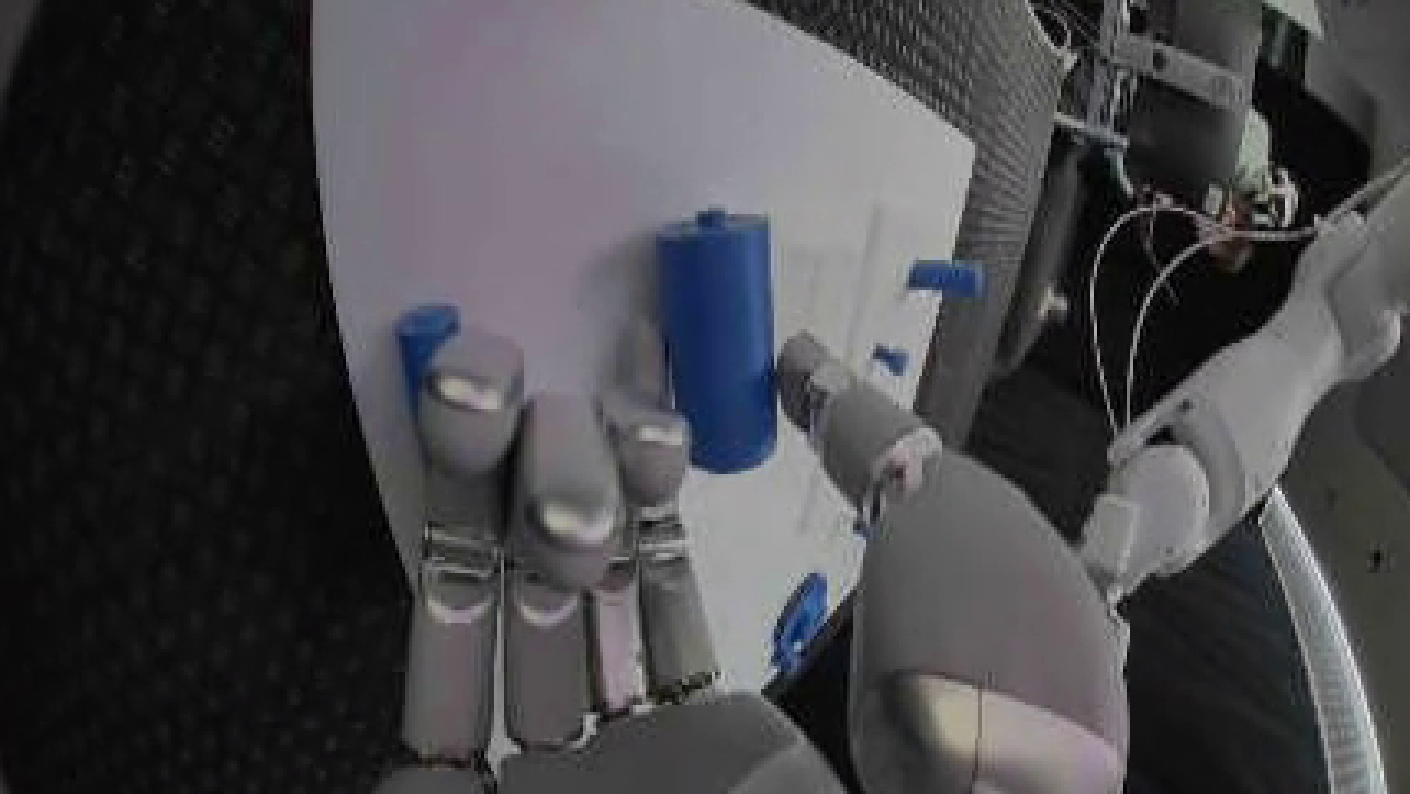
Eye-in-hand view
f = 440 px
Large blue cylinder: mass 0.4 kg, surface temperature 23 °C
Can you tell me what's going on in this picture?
A grey robot hand reaches over a white surface with an upright blue cylinder between its fingers and thumb and other blue pieces scattered around, while another robotic arm and some cables are visible to the right.

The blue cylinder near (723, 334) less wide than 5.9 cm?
yes

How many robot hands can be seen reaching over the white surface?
Just one

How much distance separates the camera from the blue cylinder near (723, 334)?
12.3 cm

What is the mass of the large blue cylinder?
0.4 kg

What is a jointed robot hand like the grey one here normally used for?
Gripping and handling objects

